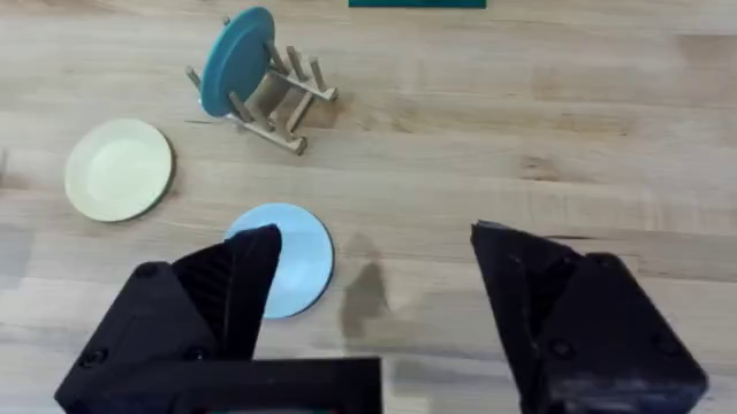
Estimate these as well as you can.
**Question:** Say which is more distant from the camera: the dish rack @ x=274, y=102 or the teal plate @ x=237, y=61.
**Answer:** It's the dish rack.

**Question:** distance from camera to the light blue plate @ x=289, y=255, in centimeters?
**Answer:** Maybe 41.9 centimeters.

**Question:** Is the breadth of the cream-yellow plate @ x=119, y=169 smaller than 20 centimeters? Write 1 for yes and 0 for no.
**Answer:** 1

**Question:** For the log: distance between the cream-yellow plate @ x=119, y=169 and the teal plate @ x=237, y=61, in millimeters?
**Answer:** Somewhere around 193 millimeters.

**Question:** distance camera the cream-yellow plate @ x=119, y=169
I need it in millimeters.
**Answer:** Maybe 457 millimeters.

